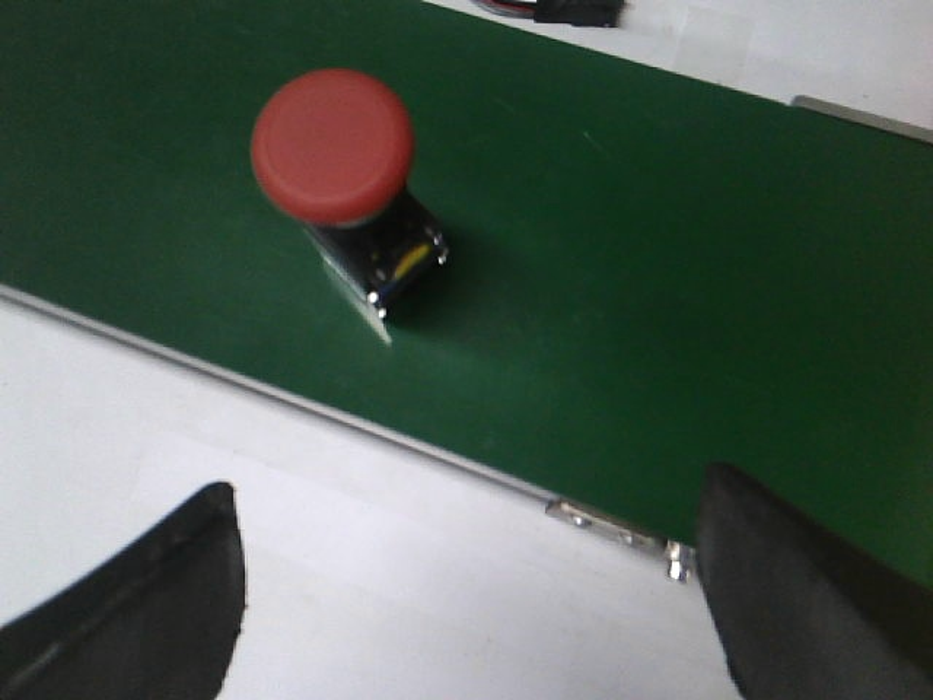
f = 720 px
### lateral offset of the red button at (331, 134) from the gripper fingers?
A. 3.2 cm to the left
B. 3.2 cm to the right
A.

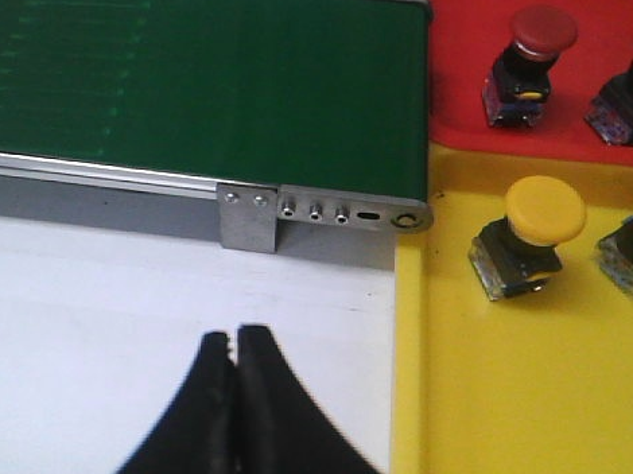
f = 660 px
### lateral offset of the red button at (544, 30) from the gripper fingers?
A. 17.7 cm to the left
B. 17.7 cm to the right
B.

